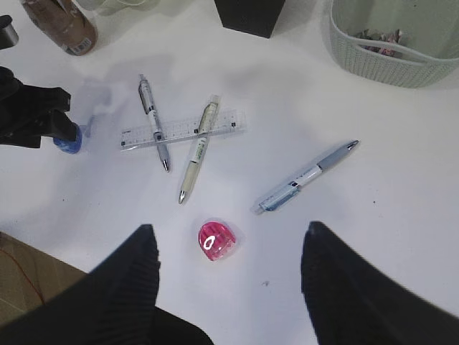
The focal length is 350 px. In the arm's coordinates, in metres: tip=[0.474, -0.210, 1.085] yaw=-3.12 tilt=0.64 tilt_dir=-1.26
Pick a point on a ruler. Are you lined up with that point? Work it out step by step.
Ruler: pixel (228, 123)
Spot straight below the gripper: (276, 226)
Offset right in the picture ≈ -0.057 m
Offset up in the picture ≈ 0.130 m
Picture right, in the arm's axes = (cos(yaw), sin(yaw)) = (cos(-3.12), sin(-3.12)) = (-1.000, -0.022)
Picture up, in the arm's axes = (-sin(yaw), cos(yaw)) = (0.022, -1.000)
Move = offset right × picture right + offset up × picture up = -0.057 × (-1.000, -0.022) + 0.130 × (0.022, -1.000) = (0.060, -0.129) m
Target = tip + move = (0.474, -0.210) + (0.060, -0.129) = (0.534, -0.339) m
Length of the move = √(0.060² + (-0.129)²) = 0.142 m
Lined up (within 0.02 m)? 0.142 ≥ 0.02, so no
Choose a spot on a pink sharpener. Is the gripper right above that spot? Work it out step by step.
Pink sharpener: pixel (216, 238)
Spot straight below the gripper: (276, 226)
Offset right in the picture ≈ -0.068 m
Offset up in the picture ≈ -0.014 m
Picture right, in the arm's axes = (cos(yaw), sin(yaw)) = (cos(-3.12), sin(-3.12)) = (-1.000, -0.022)
Picture up, in the arm's axes = (-sin(yaw), cos(yaw)) = (0.022, -1.000)
Move = offset right × picture right + offset up × picture up = -0.068 × (-1.000, -0.022) + (-0.014) × (0.022, -1.000) = (0.068, 0.015) m
Target = tip + move = (0.474, -0.210) + (0.068, 0.015) = (0.542, -0.195) m
Length of the move = √(0.068² + 0.015²) = 0.070 m
Lined up (within 0.02 m)? 0.070 ≥ 0.02, so no
